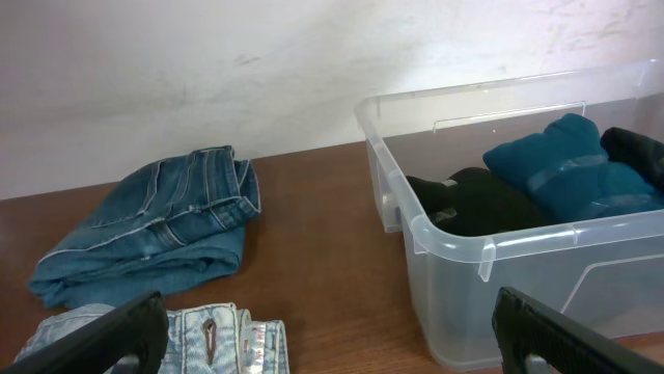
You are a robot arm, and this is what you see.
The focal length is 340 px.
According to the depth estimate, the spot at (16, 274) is 40.5 centimeters from the camera.
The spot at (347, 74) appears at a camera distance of 57.2 centimeters.
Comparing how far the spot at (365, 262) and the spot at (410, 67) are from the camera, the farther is the spot at (410, 67).
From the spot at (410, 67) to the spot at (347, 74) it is 11.2 centimeters.
